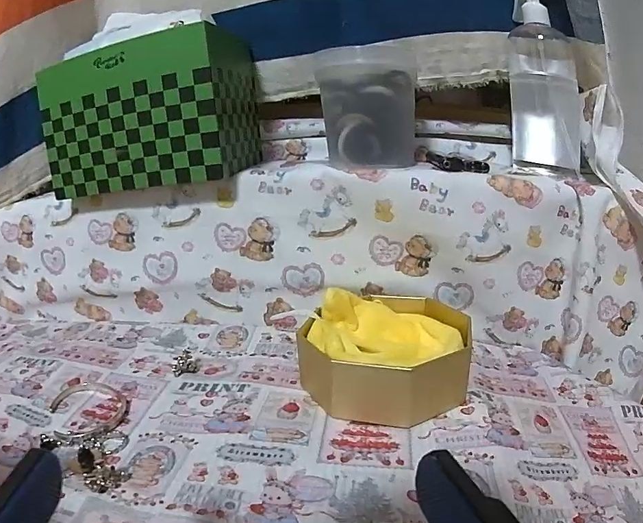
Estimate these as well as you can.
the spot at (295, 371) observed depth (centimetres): 31
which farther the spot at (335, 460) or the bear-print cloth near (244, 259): bear-print cloth near (244, 259)
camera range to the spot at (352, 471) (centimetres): 20
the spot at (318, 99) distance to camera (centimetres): 43
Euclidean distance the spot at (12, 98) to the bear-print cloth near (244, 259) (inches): 12
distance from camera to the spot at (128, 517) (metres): 0.16
